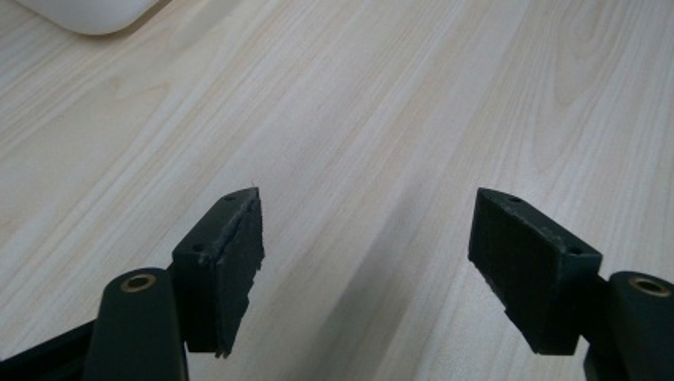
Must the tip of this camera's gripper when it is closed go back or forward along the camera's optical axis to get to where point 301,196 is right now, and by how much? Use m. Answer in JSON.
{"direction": "forward", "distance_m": 0.030}

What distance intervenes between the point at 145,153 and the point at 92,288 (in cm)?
5.6

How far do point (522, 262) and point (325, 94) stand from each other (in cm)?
11.7

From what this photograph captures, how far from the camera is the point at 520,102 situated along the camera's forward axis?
0.563 feet

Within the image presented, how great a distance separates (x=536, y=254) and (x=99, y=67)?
19.3 centimetres

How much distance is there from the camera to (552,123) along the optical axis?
0.168 metres

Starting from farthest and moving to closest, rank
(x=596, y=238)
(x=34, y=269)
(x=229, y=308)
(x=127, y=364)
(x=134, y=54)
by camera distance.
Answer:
(x=134, y=54) → (x=596, y=238) → (x=34, y=269) → (x=229, y=308) → (x=127, y=364)

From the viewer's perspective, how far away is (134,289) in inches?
2.47

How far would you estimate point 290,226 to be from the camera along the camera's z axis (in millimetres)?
139

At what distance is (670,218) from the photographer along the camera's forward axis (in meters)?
0.152

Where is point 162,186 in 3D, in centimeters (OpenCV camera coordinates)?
(-7.2, -0.2, 14.1)

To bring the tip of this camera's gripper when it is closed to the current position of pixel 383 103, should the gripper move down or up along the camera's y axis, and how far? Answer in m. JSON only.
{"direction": "up", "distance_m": 0.049}

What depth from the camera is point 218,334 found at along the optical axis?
0.221 feet

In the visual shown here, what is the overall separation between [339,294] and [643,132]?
17.0 centimetres

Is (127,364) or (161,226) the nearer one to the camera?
(127,364)

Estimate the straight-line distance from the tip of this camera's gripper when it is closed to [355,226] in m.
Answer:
0.028

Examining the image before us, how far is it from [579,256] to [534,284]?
0.46 inches

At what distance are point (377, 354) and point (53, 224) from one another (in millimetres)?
132

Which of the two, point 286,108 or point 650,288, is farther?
point 286,108

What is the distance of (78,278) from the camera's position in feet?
0.410

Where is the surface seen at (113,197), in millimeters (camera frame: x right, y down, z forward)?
(-90, 3, 138)

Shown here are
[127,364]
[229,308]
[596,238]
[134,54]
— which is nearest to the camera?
[127,364]

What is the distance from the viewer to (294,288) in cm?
12.9

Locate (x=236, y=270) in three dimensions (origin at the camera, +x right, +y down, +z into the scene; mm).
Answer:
(-22, 17, 75)

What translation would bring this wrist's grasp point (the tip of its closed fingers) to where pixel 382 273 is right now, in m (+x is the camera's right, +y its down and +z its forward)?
(0.008, 0.025, 0.020)

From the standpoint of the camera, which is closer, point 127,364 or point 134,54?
point 127,364

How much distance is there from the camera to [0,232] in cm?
12.9
